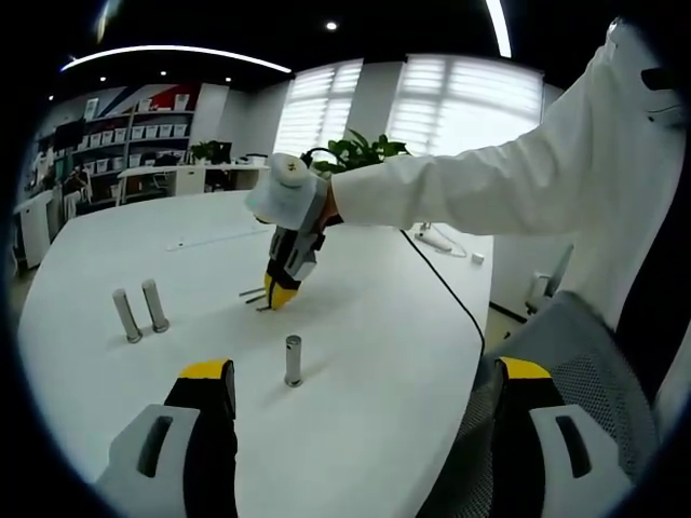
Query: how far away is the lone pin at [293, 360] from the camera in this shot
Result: Roughly 18.9 centimetres.
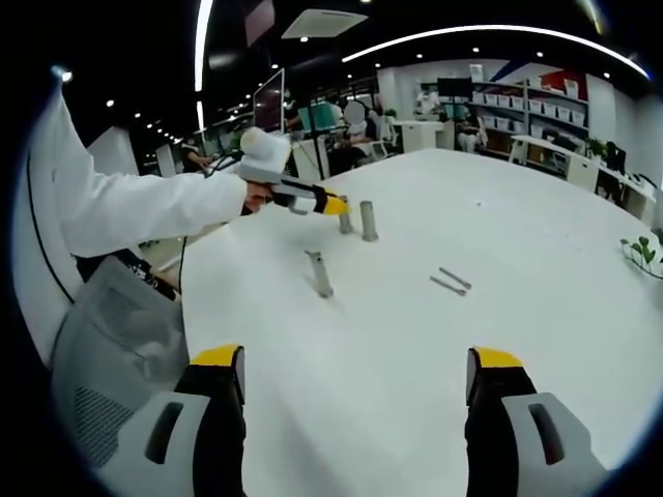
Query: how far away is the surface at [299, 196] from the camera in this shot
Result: Roughly 30.5 centimetres.
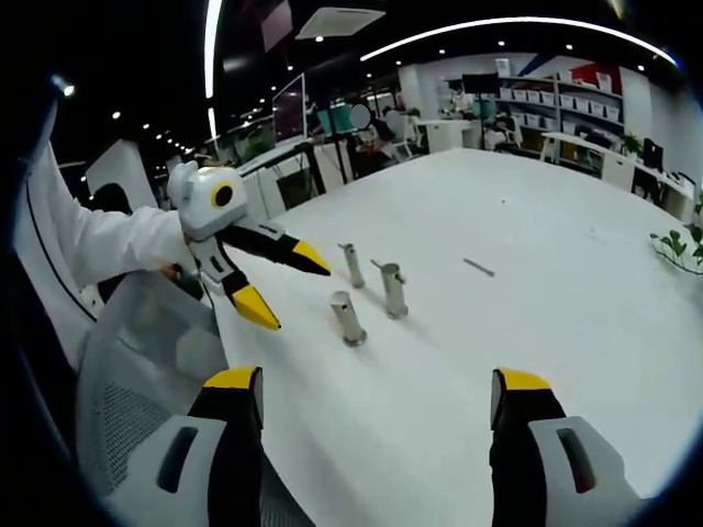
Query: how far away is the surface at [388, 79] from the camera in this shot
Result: Roughly 417.7 centimetres.
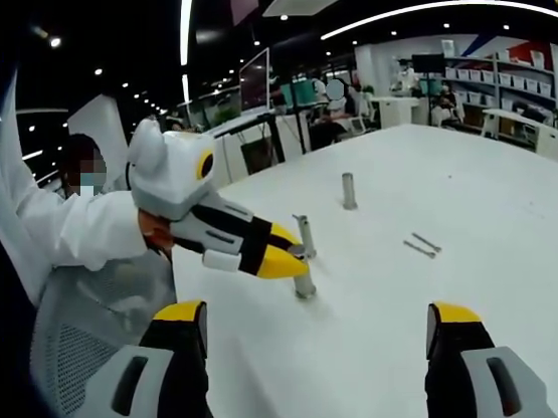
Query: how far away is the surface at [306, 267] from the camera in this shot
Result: Roughly 19.8 centimetres.
